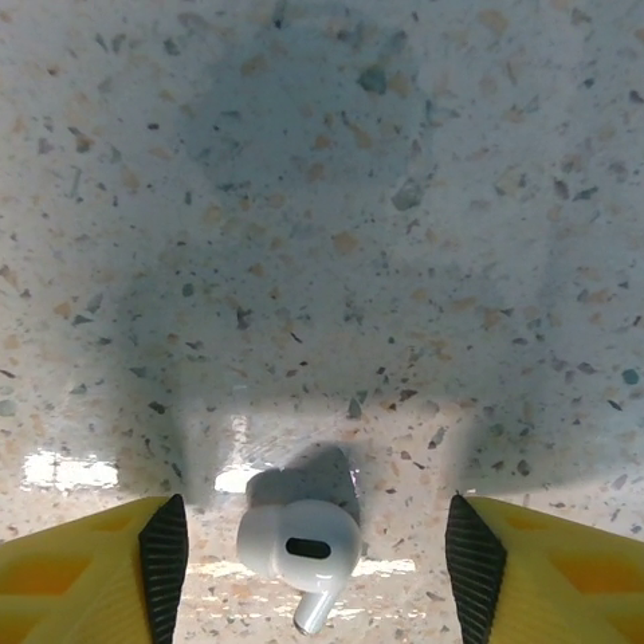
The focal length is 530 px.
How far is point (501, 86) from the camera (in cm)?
7.4
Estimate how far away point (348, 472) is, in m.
0.097
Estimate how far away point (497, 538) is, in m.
0.072
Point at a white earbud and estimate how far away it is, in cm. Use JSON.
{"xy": [297, 541], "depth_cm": 8.9}
